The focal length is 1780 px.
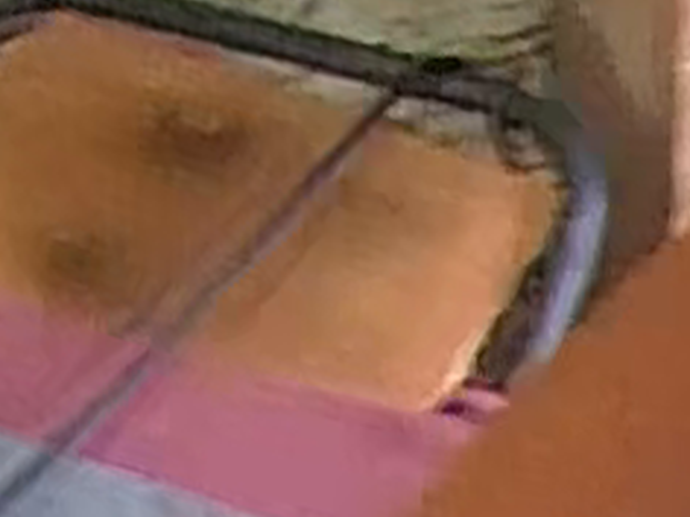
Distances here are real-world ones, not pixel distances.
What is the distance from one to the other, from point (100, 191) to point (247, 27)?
112 millimetres

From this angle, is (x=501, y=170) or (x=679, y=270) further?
(x=501, y=170)

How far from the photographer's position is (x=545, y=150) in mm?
651

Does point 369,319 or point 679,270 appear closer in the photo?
point 679,270

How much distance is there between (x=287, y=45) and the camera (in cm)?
70.1

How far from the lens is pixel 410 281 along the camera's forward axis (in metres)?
0.621

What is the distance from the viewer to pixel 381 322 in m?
0.612

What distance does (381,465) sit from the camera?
1.716ft

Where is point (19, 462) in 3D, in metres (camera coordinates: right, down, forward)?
(-0.091, 0.057, 0.507)

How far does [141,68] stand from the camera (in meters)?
0.684

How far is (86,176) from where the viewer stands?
63.3 centimetres

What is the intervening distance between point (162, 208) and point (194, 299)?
0.125 ft

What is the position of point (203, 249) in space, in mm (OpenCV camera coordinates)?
(-50, -3, 630)

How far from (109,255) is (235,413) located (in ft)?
0.335

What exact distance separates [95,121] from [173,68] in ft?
0.158

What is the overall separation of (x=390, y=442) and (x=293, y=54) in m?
0.217

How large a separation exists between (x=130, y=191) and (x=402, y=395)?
12.2 cm

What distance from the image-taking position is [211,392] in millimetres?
551

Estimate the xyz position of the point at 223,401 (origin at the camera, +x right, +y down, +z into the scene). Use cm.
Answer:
(-3.7, 4.4, 55.1)

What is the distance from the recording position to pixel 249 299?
603 millimetres
